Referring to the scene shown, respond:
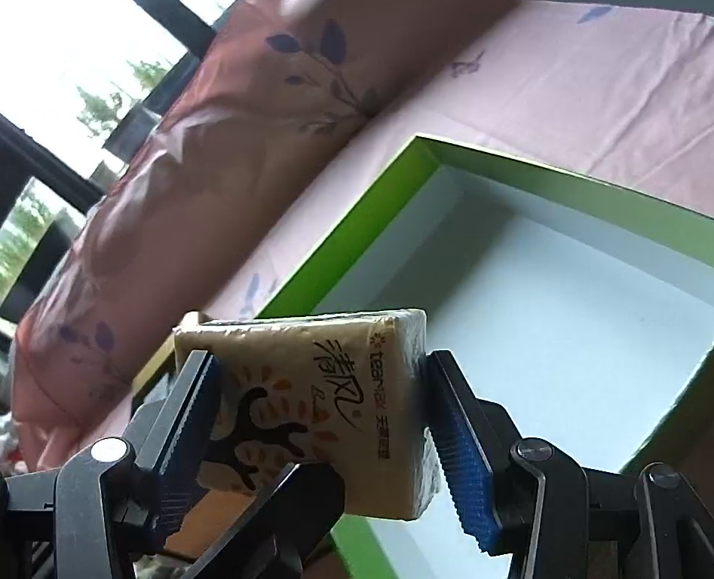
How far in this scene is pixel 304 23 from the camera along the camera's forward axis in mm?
547

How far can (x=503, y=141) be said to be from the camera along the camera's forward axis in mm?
381

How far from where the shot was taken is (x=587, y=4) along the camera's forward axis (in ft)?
1.340

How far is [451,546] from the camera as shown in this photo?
0.706 feet

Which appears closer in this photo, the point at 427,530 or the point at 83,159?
the point at 427,530

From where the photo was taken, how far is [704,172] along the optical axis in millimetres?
224

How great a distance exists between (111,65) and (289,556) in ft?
4.627

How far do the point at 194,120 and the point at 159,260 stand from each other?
0.703ft

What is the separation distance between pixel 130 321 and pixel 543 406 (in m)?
0.631

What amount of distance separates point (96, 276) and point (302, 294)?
47.6 centimetres

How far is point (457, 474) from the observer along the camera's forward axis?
0.299 feet

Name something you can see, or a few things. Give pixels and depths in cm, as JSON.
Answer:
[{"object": "sheet", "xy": [663, 102], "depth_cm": 27.3}]

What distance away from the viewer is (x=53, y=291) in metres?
0.697

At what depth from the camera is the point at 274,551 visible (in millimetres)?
84

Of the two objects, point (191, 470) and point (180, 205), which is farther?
point (180, 205)

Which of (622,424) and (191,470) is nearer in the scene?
(191,470)

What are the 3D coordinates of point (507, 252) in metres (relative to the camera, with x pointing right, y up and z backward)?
(0.103, 0.023, -0.305)

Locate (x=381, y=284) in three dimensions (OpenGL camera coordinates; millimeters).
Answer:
(20, 3, -375)
